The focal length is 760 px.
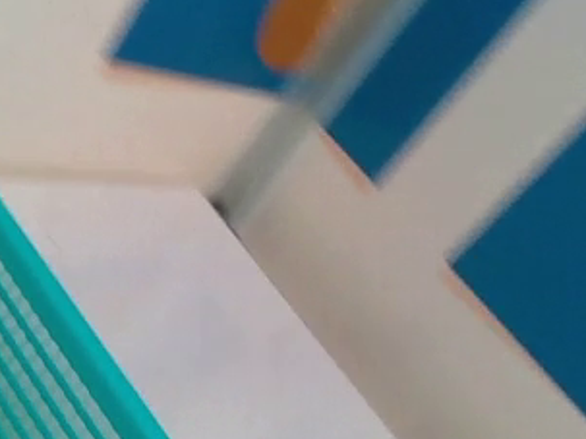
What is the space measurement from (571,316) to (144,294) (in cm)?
38.2

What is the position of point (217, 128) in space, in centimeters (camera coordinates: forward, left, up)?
(80.4, 8.0, 9.4)

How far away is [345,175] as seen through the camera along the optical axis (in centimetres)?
83.5

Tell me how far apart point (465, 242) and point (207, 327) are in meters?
0.270

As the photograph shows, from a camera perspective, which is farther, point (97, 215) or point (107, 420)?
point (97, 215)

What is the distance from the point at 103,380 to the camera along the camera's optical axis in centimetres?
38.4

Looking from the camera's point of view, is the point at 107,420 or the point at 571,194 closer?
the point at 107,420

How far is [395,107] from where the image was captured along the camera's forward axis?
804 mm

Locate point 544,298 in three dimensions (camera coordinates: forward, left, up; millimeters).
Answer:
(713, -229, -74)

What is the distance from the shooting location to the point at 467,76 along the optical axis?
763 millimetres

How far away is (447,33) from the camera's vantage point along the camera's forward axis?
77.6cm

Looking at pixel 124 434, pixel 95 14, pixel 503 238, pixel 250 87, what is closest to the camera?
pixel 124 434

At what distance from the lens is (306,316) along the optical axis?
2.803 feet

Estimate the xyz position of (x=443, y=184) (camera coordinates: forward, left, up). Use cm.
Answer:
(77.3, -14.7, 3.3)

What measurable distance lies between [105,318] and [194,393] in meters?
0.092

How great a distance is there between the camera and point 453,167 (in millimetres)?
767

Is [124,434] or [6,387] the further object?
[6,387]

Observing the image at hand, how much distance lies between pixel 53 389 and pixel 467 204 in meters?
0.480

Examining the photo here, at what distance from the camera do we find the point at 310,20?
2.545ft

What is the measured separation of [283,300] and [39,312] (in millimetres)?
393

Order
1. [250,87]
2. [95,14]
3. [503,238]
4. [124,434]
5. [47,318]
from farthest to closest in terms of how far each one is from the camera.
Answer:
[250,87] > [503,238] > [95,14] > [47,318] > [124,434]

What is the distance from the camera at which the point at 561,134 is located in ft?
2.334

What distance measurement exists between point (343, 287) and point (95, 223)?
0.945 ft
